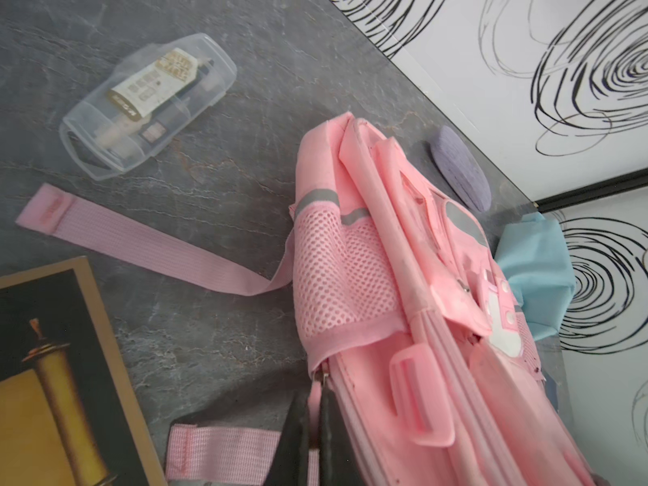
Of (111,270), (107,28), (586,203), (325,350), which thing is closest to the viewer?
(325,350)

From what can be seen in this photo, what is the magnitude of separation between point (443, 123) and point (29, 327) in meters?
0.567

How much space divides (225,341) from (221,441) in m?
0.059

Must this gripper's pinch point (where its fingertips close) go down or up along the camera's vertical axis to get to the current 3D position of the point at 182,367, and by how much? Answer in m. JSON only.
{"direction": "down", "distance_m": 0.024}

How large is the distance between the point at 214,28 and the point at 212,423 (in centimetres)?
30.3

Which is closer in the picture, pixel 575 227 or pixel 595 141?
pixel 595 141

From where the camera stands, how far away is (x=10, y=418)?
0.379 ft

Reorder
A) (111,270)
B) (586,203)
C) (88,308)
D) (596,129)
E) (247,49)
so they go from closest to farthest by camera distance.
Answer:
(88,308), (111,270), (247,49), (596,129), (586,203)

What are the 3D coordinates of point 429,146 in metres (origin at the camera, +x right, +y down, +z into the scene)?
(0.172, -0.146, 0.451)

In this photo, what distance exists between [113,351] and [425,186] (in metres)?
0.279

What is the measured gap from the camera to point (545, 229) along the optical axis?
48.8 centimetres

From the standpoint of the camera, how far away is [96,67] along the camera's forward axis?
181 mm

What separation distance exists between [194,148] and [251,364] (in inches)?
6.36

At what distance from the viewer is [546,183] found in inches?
28.25

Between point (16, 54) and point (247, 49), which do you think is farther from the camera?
point (247, 49)

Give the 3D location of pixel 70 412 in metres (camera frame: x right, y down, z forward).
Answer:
(-0.123, 0.077, 0.127)

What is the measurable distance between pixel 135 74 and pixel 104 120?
1.54 inches

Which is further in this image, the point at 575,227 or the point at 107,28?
the point at 575,227

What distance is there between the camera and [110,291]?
0.524 feet

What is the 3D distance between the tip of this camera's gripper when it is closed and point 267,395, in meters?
0.130

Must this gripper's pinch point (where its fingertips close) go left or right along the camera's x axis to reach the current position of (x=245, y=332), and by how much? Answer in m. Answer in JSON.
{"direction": "left", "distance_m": 0.056}

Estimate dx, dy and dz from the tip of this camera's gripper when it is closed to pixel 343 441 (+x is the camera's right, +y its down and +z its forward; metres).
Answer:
(0.009, -0.005, -0.025)

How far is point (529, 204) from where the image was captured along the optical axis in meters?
0.708

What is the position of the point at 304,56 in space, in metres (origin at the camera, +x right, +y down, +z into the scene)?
(-0.023, -0.199, 0.314)

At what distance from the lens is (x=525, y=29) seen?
42.7cm

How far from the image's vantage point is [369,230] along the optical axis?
164 mm

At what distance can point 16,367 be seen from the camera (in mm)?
120
